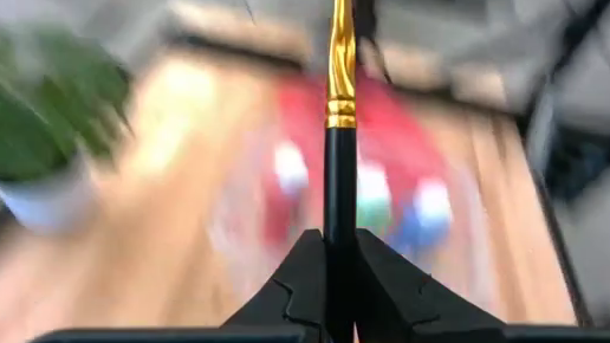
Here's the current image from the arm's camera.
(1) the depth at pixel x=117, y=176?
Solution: 54.2cm
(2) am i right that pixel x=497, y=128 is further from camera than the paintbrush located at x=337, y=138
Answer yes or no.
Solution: Yes
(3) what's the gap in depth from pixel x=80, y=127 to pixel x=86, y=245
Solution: 10.1cm
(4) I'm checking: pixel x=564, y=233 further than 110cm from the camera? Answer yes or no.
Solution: No
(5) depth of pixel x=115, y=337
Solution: 3.4cm
